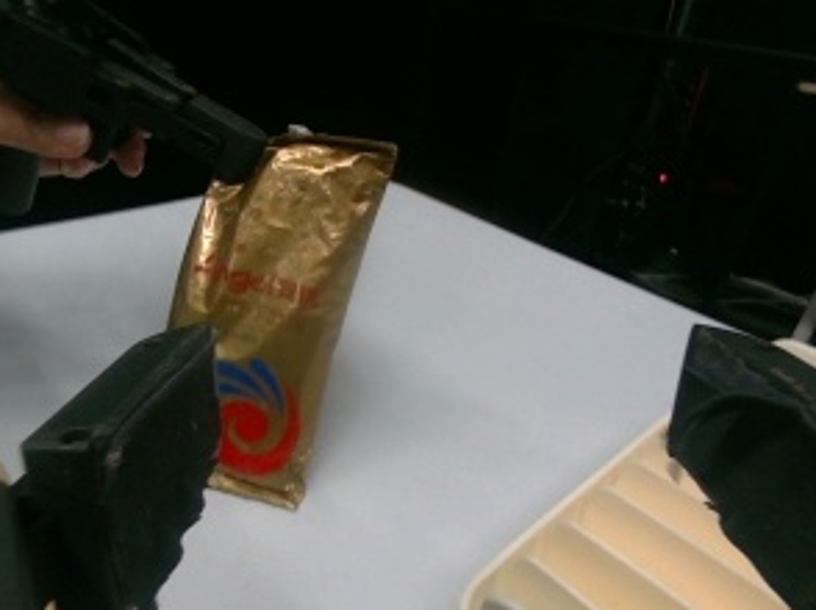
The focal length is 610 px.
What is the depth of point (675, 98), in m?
1.776
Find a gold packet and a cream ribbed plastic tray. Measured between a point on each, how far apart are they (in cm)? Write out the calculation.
Gold packet: pixel (281, 225), depth ~ 29.2 cm
Cream ribbed plastic tray: pixel (625, 589), depth ~ 20.8 cm
Difference in the image plane ~ 19.4 cm
Depth difference = 29.2 - 20.8 = 8.4 cm
Straight-line distance = sqrt(difference in the image plane**2 + depth difference**2) = sqrt(19.4**2 + 8.4**2) = 21.1 cm
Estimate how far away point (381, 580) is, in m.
0.270
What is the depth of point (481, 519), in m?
0.305
